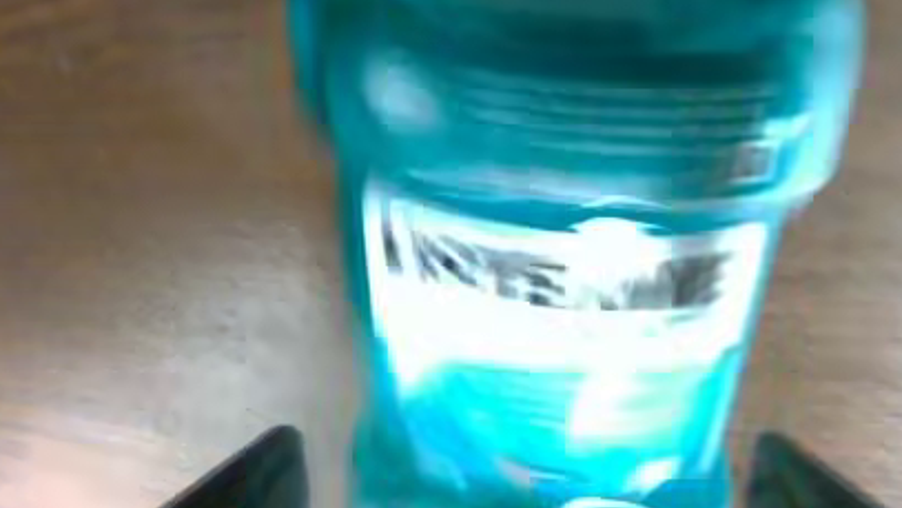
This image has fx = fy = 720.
claw alignment to the bottle @ [564, 251] (centimeters; use signs: + is right and down): [0.5, -2.6]
end effector advance needed to reach the bottle @ [564, 251] (centimeters): 1.1
